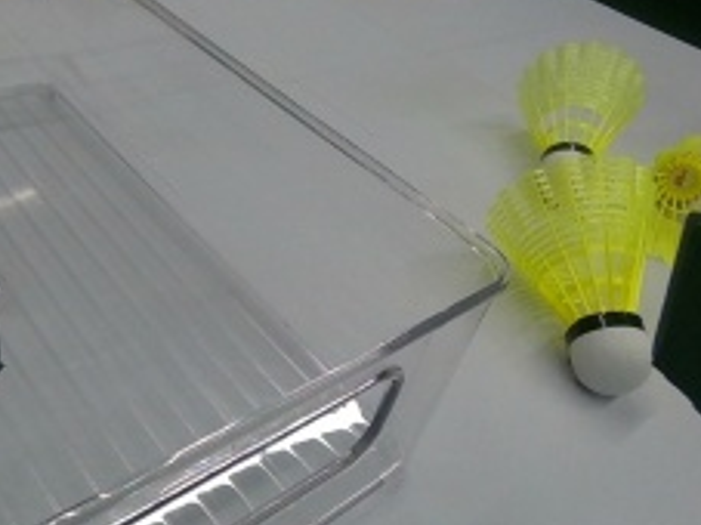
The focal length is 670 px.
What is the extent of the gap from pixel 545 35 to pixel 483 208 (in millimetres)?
294

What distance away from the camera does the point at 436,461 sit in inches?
8.06

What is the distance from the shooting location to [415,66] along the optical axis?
0.444 meters

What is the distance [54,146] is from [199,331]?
12.3 centimetres

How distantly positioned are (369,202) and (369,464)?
7.4 cm

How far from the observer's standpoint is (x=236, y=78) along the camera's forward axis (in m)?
0.205

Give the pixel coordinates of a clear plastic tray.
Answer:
(103,288)

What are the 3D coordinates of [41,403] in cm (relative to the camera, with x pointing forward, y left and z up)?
(18.5, 8.9, -4.1)

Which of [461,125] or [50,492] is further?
[461,125]

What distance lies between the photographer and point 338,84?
0.396 m

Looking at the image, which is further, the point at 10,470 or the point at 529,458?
the point at 529,458

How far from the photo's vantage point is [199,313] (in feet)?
0.746

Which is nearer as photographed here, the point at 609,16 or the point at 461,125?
the point at 461,125

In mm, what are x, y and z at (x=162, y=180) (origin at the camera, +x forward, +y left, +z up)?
(282, 81, 35)

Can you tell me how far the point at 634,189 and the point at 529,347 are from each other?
70mm

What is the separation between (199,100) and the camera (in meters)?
0.227

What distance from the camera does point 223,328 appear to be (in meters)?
0.225

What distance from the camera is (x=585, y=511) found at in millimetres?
205
